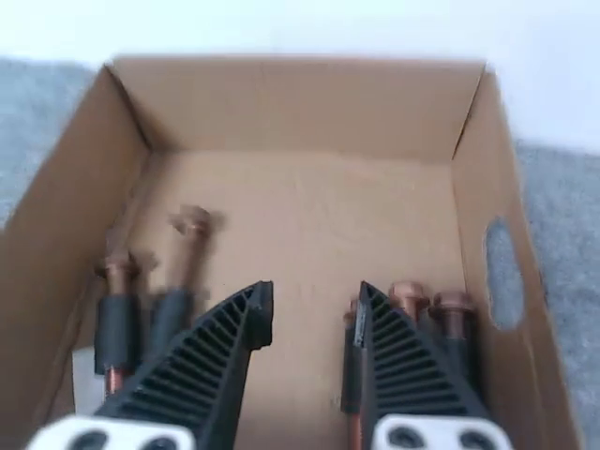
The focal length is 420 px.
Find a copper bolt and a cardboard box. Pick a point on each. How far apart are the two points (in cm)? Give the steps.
Copper bolt: pixel (407, 294), depth ≈ 18.8 cm
Cardboard box: pixel (347, 172), depth ≈ 24.9 cm
Offset in the image plane ≈ 6.5 cm
Depth offset = 24.9 - 18.8 = 6.1 cm
Distance = √(offset in the image plane² + depth offset²) = √(6.5² + 6.1²) = 8.9 cm
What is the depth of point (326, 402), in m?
0.180
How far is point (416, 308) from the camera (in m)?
0.188
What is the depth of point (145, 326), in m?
0.201
